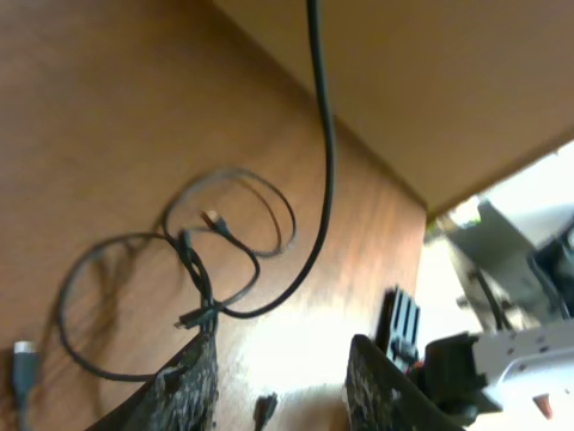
From the camera's point of view, is the spot at pixel column 194, row 226 more than 40 inches away? -> No.
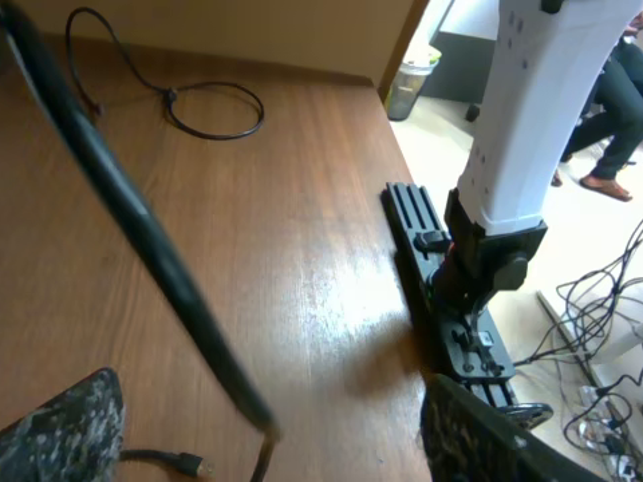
From the camera's point of view, is the spot at pixel column 485, row 446 more than 7 inches away? -> No.
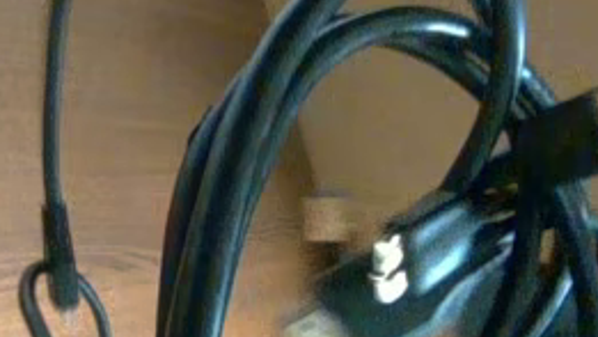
From the camera's point of view, is the spot at pixel column 156, row 221 more than 14 inches away? -> Yes.
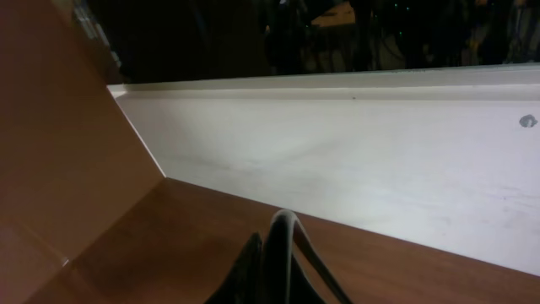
From the camera's point of view, is the spot at pixel column 181, row 274 more than 40 inches away? -> No.
